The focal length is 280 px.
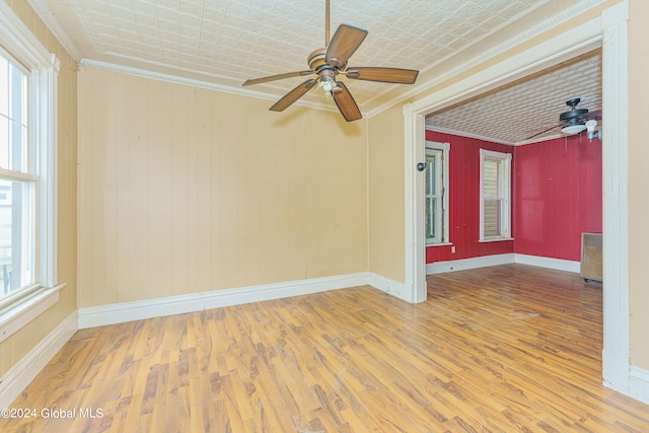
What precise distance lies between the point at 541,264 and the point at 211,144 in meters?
6.55

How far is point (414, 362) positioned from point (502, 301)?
2.14 metres

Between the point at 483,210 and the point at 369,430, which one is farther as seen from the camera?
the point at 483,210

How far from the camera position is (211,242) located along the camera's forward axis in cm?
337

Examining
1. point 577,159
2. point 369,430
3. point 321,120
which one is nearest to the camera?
point 369,430

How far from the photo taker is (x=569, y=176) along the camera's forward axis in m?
5.27

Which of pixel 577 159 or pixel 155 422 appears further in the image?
pixel 577 159

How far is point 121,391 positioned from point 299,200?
267cm

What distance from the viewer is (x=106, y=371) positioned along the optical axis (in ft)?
6.75

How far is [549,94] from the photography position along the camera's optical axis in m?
3.59

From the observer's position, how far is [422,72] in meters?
3.06

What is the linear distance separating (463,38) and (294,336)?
10.2 ft

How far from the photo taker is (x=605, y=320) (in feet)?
6.12

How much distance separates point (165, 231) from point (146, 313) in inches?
35.8

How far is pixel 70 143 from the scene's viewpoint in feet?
8.61

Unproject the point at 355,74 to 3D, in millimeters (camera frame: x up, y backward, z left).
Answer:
(922, -1810, -201)

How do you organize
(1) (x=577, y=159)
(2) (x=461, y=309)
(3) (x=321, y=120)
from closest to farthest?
(2) (x=461, y=309) → (3) (x=321, y=120) → (1) (x=577, y=159)

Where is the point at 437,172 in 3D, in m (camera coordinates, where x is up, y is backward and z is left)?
(0.84, -5.35, -2.17)

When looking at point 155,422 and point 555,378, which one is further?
point 555,378

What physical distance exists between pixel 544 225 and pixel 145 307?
6997mm

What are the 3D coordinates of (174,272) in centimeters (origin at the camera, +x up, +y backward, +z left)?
(-64, -319, 171)

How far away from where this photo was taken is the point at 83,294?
9.23 feet

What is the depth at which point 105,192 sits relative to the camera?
2895 mm
